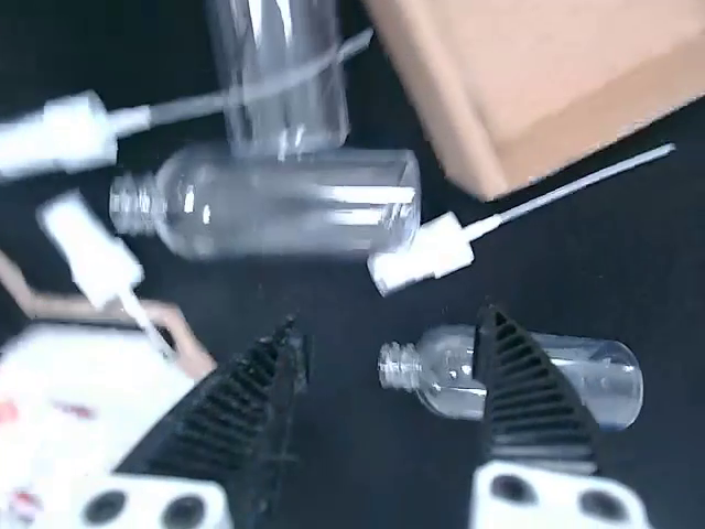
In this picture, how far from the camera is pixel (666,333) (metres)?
0.263 m
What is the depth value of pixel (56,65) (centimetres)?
18.5 cm
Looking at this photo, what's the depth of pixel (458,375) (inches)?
8.3 in
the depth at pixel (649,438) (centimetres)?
28.5 cm
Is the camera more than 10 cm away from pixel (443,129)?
Yes
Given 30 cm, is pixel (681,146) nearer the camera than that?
Yes
